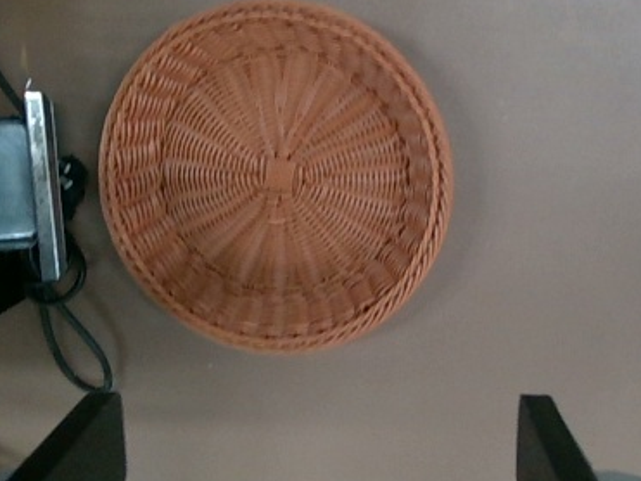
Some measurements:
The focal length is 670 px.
Laterally, the basket located at 277,161 lies away from the gripper tips by 7.2 cm to the left.
Along where the gripper points, the separation between its tips and the basket located at 277,161 is 42.8 cm.
